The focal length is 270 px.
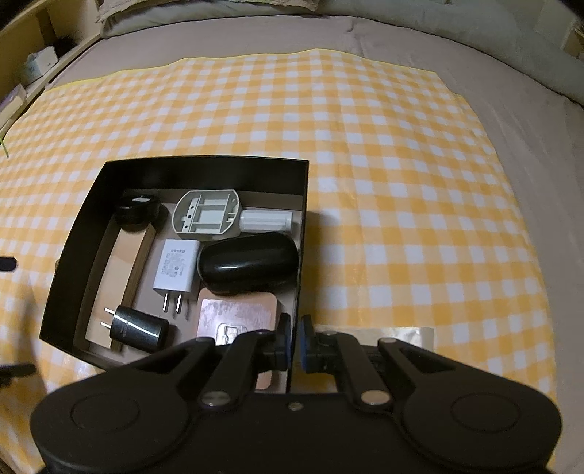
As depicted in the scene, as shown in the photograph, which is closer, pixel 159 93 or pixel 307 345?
pixel 307 345

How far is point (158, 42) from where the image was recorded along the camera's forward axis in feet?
1.572

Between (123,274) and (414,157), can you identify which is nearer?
(123,274)

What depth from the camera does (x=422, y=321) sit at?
216 millimetres

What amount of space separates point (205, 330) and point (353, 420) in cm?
16.9

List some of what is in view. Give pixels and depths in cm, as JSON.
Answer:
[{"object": "bed", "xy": [402, 32], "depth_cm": 54.2}]

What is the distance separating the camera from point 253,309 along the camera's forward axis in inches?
7.97

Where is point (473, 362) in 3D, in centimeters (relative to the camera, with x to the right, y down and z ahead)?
(16.3, 10.1, 19.9)

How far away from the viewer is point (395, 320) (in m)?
0.216

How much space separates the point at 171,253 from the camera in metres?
0.212

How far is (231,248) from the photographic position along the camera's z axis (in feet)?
0.671

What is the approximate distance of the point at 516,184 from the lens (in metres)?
0.302

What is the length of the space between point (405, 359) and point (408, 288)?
16.5 cm

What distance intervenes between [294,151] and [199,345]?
263 mm

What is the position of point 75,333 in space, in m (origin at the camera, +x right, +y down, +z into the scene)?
(-0.206, 0.074, 0.179)

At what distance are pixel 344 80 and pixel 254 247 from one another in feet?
1.093

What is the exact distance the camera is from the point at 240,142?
30.5 centimetres

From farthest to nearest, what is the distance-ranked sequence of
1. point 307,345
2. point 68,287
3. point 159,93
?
point 159,93
point 68,287
point 307,345
